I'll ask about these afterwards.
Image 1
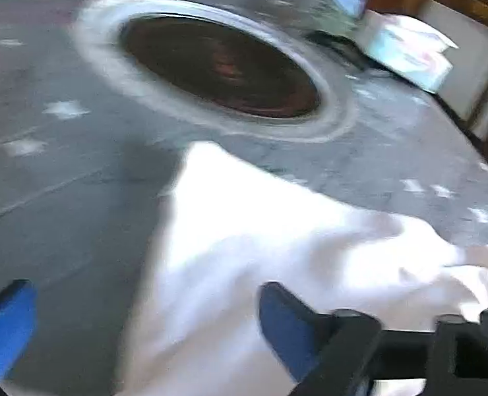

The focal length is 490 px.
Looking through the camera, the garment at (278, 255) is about 11.9 inches away.
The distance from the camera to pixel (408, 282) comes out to 12.9 inches.
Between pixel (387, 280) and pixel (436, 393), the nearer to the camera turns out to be pixel (436, 393).
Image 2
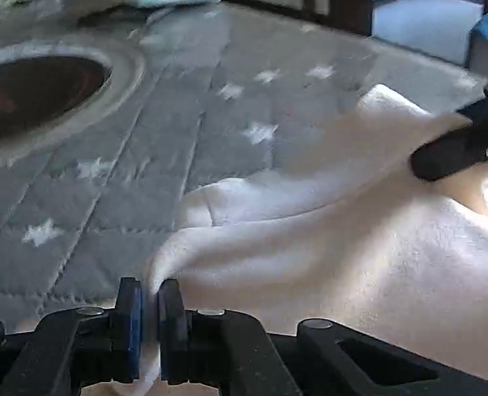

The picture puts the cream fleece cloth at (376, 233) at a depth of 8.1 inches.
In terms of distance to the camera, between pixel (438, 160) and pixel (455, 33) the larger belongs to pixel (455, 33).
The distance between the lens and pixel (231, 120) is 14.3 inches.
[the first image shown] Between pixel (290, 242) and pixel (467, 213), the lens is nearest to pixel (290, 242).
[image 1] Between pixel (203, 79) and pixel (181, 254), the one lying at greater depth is pixel (203, 79).
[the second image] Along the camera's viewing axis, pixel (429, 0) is 120.2 inches out.
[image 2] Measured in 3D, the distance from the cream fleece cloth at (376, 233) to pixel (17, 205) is 8.5 inches.
